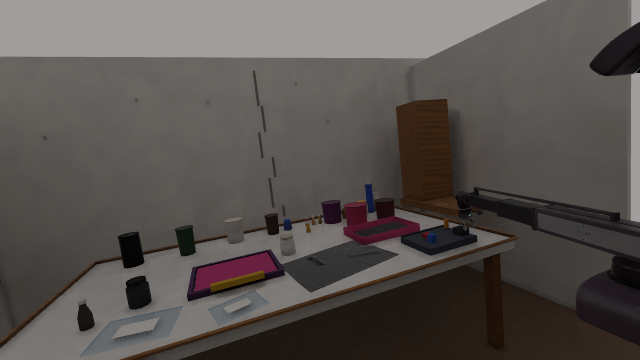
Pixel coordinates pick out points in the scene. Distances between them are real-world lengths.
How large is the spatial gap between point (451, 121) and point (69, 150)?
132.49 inches

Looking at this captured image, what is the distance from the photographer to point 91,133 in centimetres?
224.0

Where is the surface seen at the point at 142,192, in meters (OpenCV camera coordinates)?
(-1.516, 0.107, 2.390)

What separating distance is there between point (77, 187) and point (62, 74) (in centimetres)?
87.7

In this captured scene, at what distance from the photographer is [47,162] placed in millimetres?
2154

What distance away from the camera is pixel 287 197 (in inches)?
111.96

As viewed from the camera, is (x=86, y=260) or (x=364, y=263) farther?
(x=86, y=260)

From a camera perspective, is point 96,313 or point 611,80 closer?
point 96,313

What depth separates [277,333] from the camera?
85.26 inches

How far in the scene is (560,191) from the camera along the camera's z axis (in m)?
2.007

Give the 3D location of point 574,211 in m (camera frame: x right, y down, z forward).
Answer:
(0.922, 0.114, 1.014)

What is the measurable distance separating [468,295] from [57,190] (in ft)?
11.270

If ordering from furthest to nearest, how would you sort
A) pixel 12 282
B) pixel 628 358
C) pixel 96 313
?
pixel 12 282 > pixel 628 358 > pixel 96 313

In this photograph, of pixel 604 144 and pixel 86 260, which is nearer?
pixel 604 144

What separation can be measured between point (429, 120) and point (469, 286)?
1.537 meters

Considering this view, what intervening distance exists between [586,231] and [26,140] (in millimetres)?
3337

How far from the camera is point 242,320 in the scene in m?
1.134

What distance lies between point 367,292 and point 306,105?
2045mm

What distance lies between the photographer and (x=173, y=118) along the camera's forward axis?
8.002 feet

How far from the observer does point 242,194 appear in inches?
105.69

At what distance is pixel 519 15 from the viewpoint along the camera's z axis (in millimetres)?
2089

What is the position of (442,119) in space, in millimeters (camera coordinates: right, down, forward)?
(1140, -563, 2604)

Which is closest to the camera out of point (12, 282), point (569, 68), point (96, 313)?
point (96, 313)
